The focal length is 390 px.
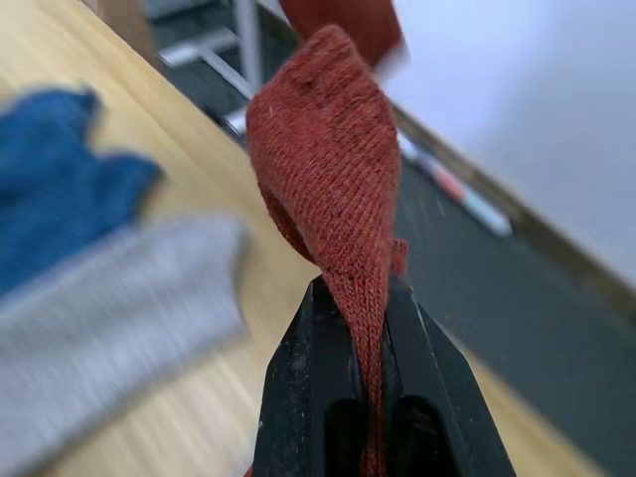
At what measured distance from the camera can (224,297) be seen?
21.1cm

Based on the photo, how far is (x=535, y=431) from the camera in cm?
17.6

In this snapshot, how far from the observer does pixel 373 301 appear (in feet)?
0.224

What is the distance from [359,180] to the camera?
0.075m

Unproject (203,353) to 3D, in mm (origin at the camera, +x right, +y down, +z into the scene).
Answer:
(-59, 60, 198)

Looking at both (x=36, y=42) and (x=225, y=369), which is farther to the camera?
(x=36, y=42)

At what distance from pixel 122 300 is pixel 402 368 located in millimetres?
187

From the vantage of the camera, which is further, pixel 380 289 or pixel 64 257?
pixel 64 257

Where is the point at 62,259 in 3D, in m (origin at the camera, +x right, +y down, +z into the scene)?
(-0.149, 0.014, 0.223)

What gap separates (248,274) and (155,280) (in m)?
0.051

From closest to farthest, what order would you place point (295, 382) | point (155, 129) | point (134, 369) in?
point (295, 382), point (134, 369), point (155, 129)

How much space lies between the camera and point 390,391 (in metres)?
0.060

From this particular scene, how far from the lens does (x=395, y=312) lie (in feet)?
0.223

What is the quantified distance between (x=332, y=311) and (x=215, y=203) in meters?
0.199

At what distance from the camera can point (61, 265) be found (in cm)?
22.0

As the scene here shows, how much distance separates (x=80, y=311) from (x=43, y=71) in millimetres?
256

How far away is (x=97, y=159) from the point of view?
0.879 feet

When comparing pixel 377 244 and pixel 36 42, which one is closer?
pixel 377 244

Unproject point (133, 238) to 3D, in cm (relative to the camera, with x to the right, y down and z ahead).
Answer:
(-10.9, 0.1, 22.7)

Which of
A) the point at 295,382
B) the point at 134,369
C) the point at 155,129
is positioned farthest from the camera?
the point at 155,129

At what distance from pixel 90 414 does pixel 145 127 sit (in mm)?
204

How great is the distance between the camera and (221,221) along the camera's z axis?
9.11 inches
